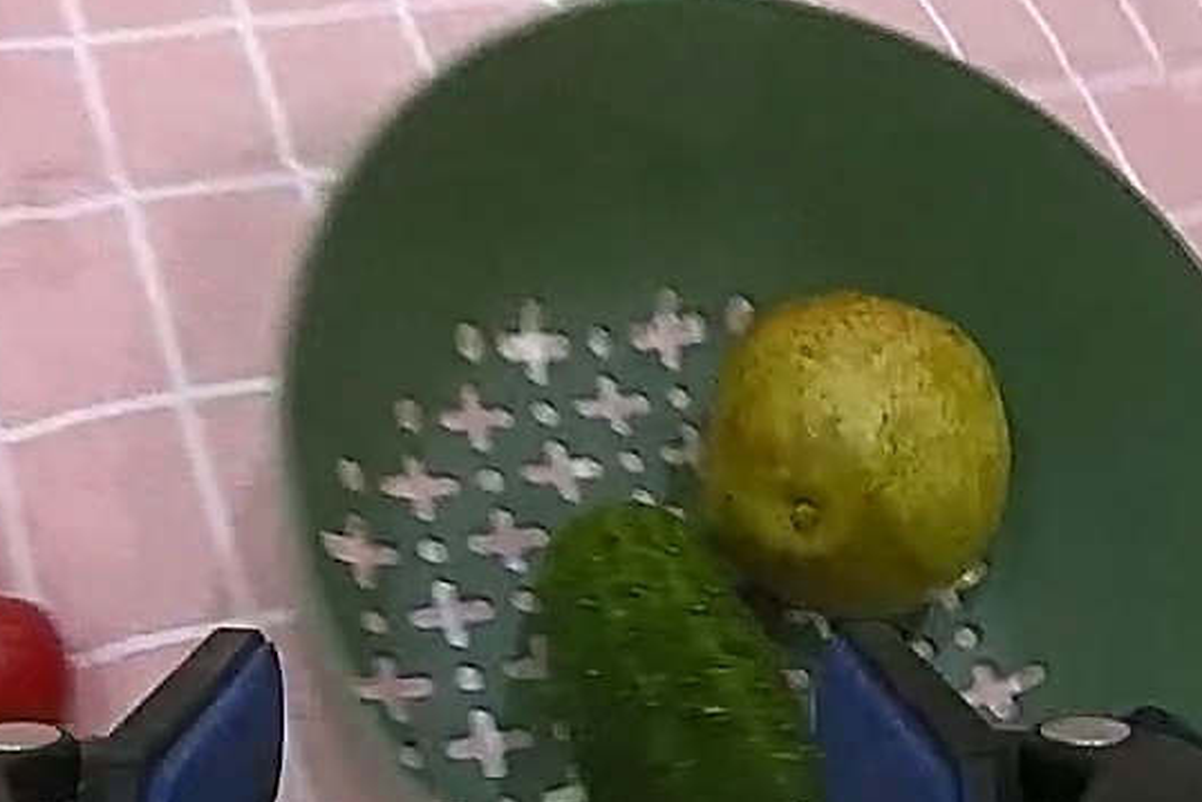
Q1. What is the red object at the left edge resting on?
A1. It is resting on the pink surface with white lines.

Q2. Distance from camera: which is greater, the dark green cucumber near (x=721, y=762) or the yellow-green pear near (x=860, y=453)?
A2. yellow-green pear

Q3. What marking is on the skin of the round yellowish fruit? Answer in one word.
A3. Speckles

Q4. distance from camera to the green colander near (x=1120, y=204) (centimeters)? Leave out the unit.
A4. 32.2

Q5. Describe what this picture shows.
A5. A gripper is over a green bowl with holes that holds a yellow-green fruit and a green cucumber-like vegetable, on a pink surface with white lines.

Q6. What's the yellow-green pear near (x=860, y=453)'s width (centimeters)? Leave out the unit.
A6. 6.0

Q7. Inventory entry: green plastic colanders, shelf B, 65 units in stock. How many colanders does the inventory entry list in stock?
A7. 65 units

